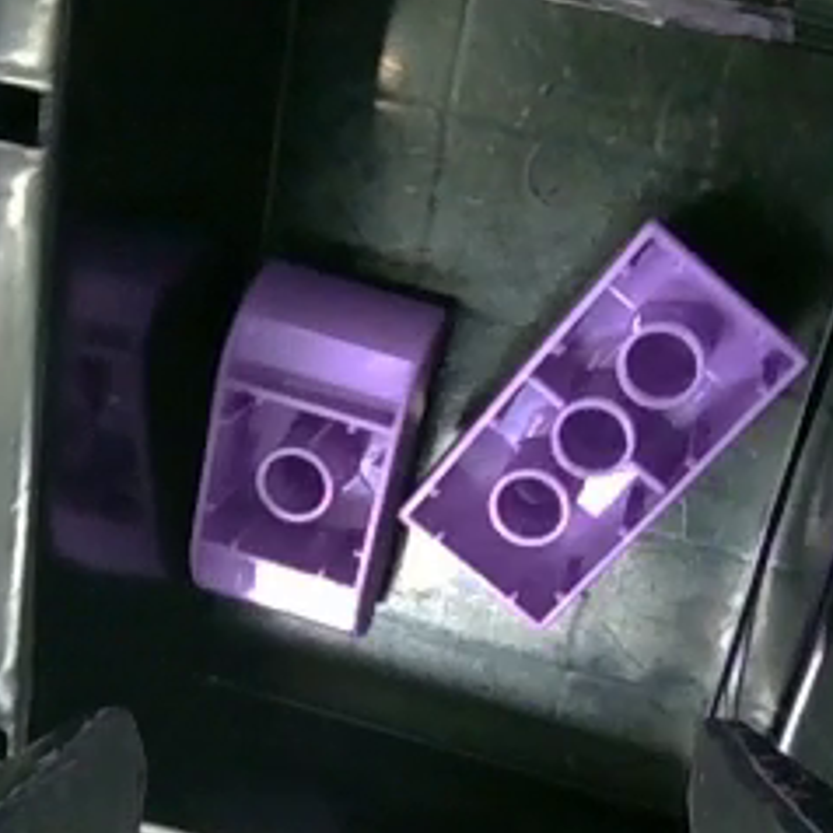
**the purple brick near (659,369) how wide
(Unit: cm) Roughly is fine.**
3 centimeters

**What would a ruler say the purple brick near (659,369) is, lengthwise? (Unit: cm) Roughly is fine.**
6 centimeters

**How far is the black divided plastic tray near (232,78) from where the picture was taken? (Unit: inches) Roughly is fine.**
8 inches

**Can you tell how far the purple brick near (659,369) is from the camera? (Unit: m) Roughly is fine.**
0.21 meters

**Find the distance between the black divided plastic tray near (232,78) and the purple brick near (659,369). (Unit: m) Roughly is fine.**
0.08 meters

